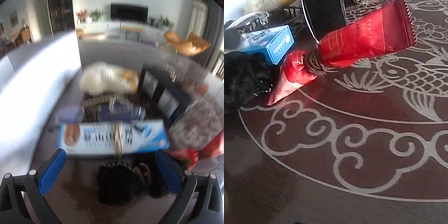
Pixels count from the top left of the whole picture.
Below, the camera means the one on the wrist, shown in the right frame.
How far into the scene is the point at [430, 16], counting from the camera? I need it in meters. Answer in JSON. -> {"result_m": 0.242}
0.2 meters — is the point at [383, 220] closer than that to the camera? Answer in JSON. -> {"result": true}
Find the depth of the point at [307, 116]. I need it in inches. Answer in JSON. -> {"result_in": 7.0}
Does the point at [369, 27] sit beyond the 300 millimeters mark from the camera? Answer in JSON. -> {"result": false}
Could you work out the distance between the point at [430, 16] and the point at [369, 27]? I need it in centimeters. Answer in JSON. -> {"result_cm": 10.9}
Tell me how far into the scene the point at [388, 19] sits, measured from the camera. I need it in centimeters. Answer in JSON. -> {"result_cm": 16.4}
